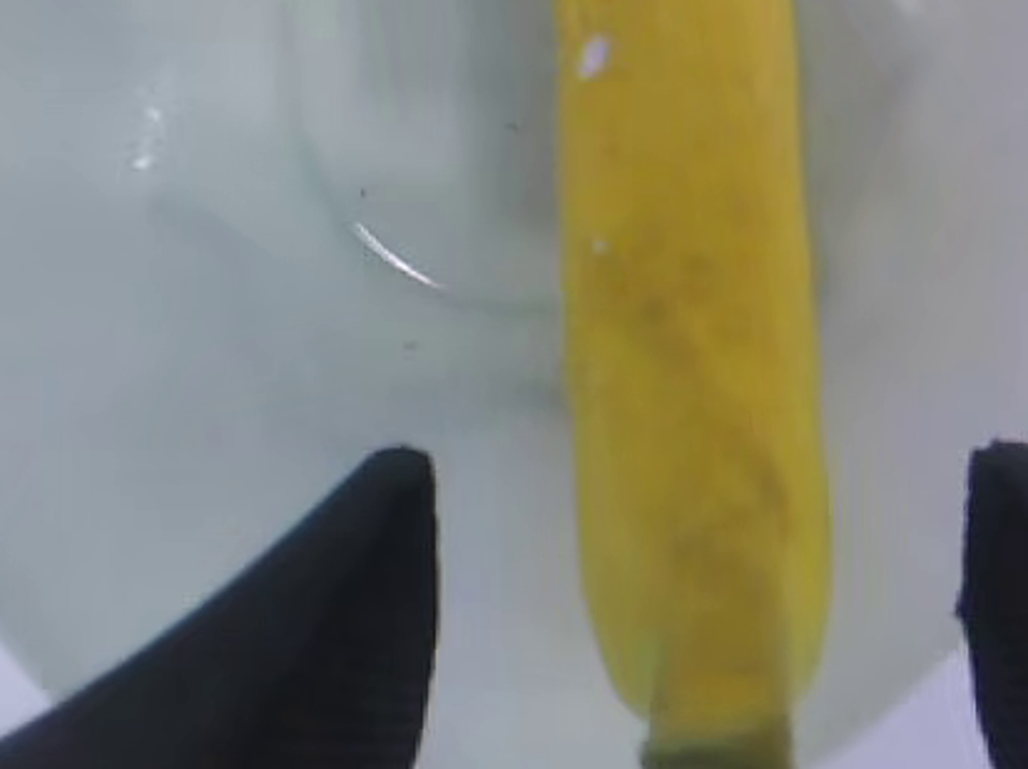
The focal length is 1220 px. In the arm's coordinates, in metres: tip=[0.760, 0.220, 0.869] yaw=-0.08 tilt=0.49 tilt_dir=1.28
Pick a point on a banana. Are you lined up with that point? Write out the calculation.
Banana: pixel (688, 257)
Spot straight below the gripper: (667, 488)
Gap right in the image ≈ 0.004 m
Gap up in the image ≈ 0.030 m
Image right, in the arm's axes = (cos(yaw), sin(yaw)) = (cos(-0.08), sin(-0.08)) = (0.997, -0.080)
Image up, in the arm's axes = (-sin(yaw), cos(yaw)) = (0.080, 0.997)
Move = gap right × image right + gap up × image up = 0.004 × (0.997, -0.080) + 0.030 × (0.080, 0.997) = (0.006, 0.030) m
Goal = tip + move = (0.760, 0.220) + (0.006, 0.030) = (0.766, 0.250) m
Length of the move = √(0.006² + 0.030²) = 0.031 m
Lined up (within 0.02 m)? 0.031 ≥ 0.02, so no
